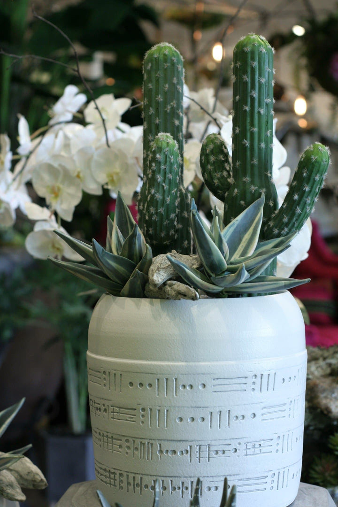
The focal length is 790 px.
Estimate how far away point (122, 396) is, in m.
0.84
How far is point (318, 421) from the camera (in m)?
1.04
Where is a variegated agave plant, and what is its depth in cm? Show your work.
Pixel: (234, 255)
Edges: (167, 254), (307, 280)
Size in the image = sqrt((307 - 167)^2 + (280 - 254)^2) = 142 px
Real size: about 14.9 cm
Depth = focal length * real size / size in the image = 790 * 14.9 / 142 = 82.9 cm
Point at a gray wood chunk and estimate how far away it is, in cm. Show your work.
Pixel: (166, 268)
Edges: (148, 276), (198, 256)
Size in the image = sqrt((198 - 148)^2 + (276 - 256)^2) = 54 px
Real size: about 5.7 cm
Depth = focal length * real size / size in the image = 790 * 5.7 / 54 = 83.4 cm
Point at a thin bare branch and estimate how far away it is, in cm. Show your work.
Pixel: (77, 69)
Edges: (33, 10), (109, 146)
Size in the image = sqrt((109 - 33)^2 + (146 - 10)^2) = 156 px
Real size: about 20.8 cm
Depth = focal length * real size / size in the image = 790 * 20.8 / 156 = 105.3 cm
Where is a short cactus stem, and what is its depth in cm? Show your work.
Pixel: (170, 124)
Edges: (161, 43), (169, 249)
Size in the image = sqrt((169 - 161)^2 + (249 - 43)^2) = 206 px
Real size: about 24.8 cm
Depth = focal length * real size / size in the image = 790 * 24.8 / 206 = 95.1 cm
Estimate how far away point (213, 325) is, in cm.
82.3
